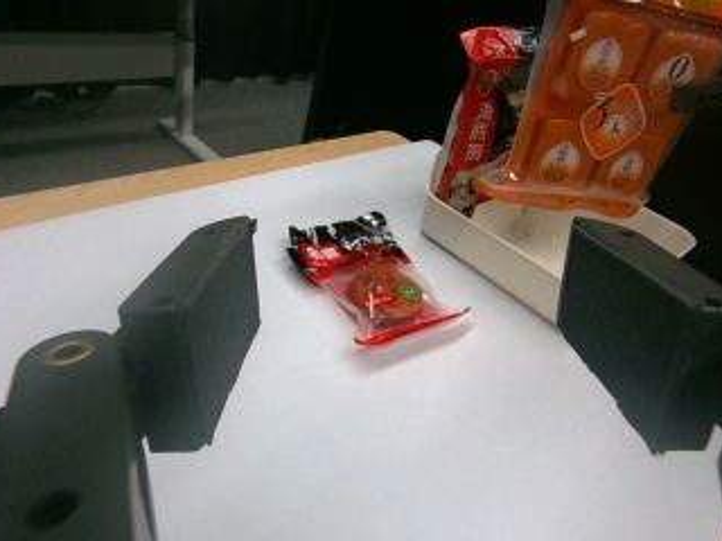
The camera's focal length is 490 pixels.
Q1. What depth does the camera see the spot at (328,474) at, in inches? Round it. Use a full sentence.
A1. The z-distance from the camera to the spot at (328,474) is 11 in.

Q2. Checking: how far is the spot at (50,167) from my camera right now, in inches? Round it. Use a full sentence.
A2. Looking through the camera, the spot at (50,167) is about 63 in away.

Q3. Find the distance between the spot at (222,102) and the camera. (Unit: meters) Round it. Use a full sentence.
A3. The distance from the camera to the spot at (222,102) is 2.27 m.

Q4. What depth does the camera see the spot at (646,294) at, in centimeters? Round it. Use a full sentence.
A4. Measured from the camera, the spot at (646,294) is 8 cm away.

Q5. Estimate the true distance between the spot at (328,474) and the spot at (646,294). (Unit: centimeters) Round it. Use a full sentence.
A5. The actual distance between the spot at (328,474) and the spot at (646,294) is close to 25 cm.

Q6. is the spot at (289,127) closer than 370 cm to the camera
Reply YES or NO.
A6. YES

